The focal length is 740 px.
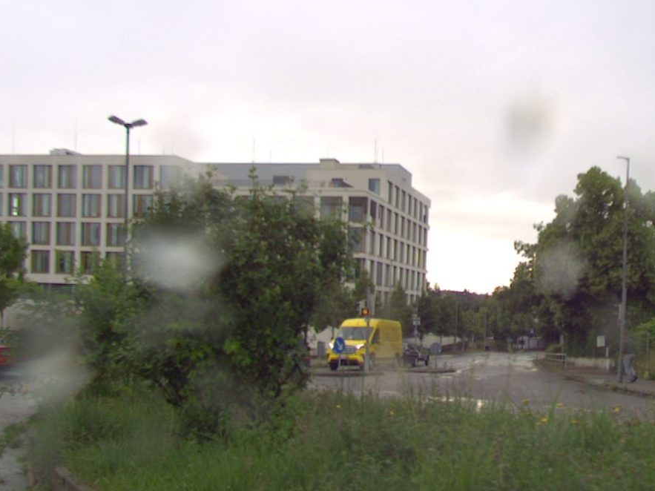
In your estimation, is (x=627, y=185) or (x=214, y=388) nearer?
(x=214, y=388)

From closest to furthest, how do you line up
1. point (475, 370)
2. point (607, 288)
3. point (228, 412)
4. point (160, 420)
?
point (475, 370) < point (228, 412) < point (160, 420) < point (607, 288)

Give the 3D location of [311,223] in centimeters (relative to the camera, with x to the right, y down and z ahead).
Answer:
(-10, -16, 605)

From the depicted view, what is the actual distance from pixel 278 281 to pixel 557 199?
39.0m

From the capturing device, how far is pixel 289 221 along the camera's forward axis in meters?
6.01

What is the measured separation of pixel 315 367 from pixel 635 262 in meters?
35.4

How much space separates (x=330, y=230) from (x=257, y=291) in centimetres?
78

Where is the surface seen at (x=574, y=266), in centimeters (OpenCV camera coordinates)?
(1317, 100, 3814)

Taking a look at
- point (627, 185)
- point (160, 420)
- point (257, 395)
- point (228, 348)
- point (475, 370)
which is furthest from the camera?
point (627, 185)

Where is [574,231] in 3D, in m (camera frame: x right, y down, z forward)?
(13.76, -0.84, 39.97)

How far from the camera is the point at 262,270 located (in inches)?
238

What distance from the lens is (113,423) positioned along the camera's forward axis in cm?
650

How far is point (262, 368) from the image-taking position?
236 inches

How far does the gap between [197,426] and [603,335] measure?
118 feet

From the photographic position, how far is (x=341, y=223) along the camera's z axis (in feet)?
19.8

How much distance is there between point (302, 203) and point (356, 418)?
1.91 meters

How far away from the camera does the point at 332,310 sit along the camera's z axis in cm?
615

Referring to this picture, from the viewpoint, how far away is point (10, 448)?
30.5 ft

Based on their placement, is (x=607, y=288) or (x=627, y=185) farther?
(x=627, y=185)

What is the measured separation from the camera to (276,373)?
584cm

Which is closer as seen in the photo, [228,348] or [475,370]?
[475,370]

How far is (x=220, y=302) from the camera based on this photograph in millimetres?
5684

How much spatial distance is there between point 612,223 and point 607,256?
2689 millimetres
